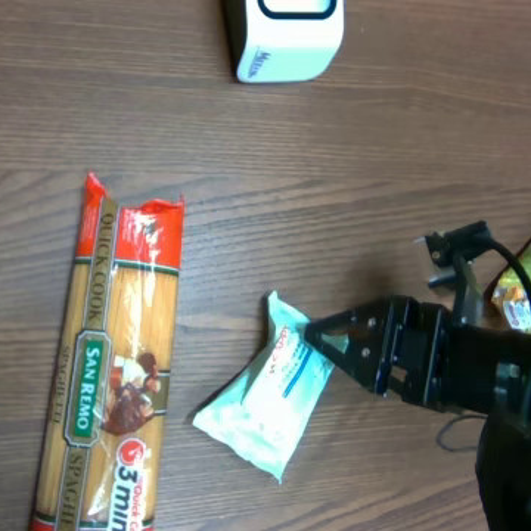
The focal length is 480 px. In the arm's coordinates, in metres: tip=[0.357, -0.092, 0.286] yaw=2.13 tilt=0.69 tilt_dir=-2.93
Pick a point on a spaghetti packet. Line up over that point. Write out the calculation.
Spaghetti packet: at (101, 462)
Spot straight below the gripper: (118, 376)
Offset right in the picture: about -0.009 m
Offset up in the picture: about -0.058 m
Picture right, in the arm's axes = (cos(yaw), sin(yaw)) = (cos(2.13), sin(2.13)) = (-0.531, 0.848)
Picture up, in the arm's axes = (-sin(yaw), cos(yaw)) = (-0.848, -0.531)
Move = offset right * picture right + offset up * picture up = -0.009 * (-0.531, 0.848) + (-0.058) * (-0.848, -0.531) = (0.054, 0.023) m
Target = tip + move = (0.357, -0.092) + (0.054, 0.023) = (0.411, -0.069) m
Distance to move = sqrt(0.054^2 + 0.023^2) = 0.059 m
Already lined up (within 0.02 m)? 0.059 >= 0.02, so no
